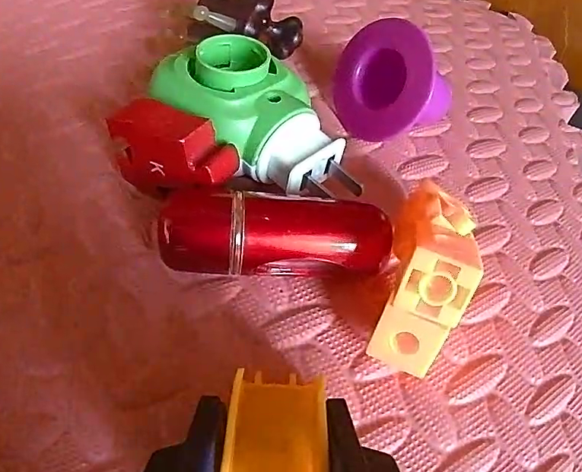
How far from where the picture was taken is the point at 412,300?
0.12 meters

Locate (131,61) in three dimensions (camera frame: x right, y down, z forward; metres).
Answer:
(-0.083, -0.095, 0.227)

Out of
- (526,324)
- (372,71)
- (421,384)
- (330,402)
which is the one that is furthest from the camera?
(372,71)

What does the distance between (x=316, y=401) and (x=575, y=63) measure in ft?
1.44

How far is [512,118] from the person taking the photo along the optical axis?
0.802 ft

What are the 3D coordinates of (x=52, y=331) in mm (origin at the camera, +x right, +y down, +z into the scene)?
(-76, 29, 133)

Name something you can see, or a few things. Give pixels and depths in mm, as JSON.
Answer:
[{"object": "red cylinder", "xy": [275, 236], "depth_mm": 137}, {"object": "purple funnel", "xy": [385, 77], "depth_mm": 196}, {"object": "red block", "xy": [168, 145], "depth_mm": 147}, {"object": "yellow-orange block", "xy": [427, 289], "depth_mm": 121}]

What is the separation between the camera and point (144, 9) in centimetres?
26.7

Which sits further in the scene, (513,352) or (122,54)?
(122,54)

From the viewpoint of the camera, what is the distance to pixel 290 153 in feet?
0.53

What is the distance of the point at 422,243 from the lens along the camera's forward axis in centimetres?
12.0

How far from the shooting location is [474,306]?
0.16m

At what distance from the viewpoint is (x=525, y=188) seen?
0.679ft

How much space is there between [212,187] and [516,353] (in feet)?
0.40

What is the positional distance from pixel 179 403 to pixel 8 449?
0.06 meters

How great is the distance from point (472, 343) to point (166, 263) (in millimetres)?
106

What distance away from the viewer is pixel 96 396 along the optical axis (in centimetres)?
12.3

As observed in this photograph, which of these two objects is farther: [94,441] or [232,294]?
[232,294]
